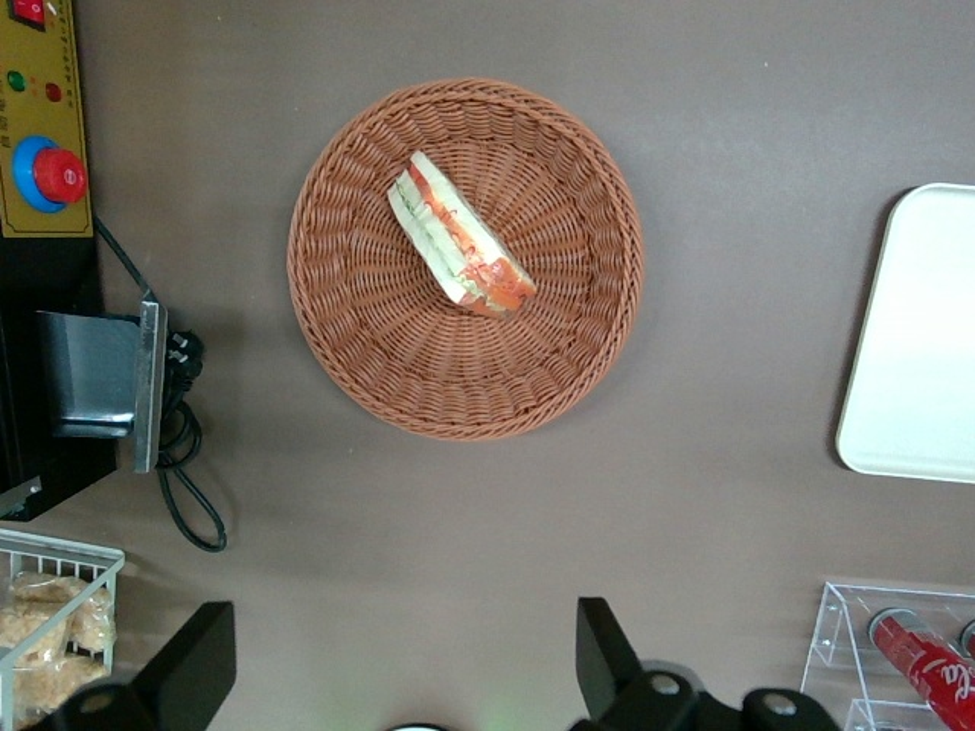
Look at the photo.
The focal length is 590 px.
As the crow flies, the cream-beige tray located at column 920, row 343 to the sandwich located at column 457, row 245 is 0.436 m.
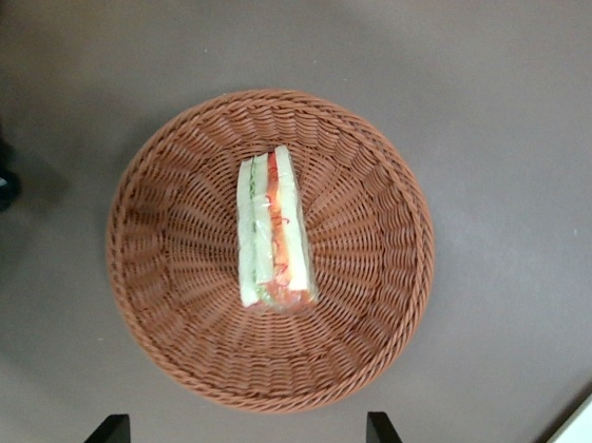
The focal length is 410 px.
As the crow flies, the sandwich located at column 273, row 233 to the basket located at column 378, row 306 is 0.149 m.
